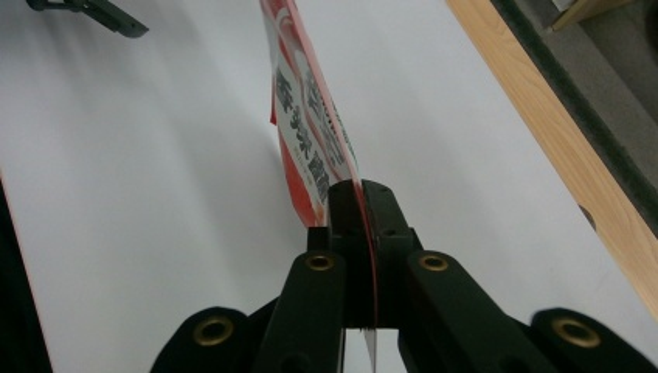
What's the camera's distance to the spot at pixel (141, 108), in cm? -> 32 cm
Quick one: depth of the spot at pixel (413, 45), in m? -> 0.39 m
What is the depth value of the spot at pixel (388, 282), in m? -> 0.08 m
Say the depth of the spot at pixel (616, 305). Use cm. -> 33 cm
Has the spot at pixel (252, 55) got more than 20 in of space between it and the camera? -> nope
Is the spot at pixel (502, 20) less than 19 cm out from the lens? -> nope
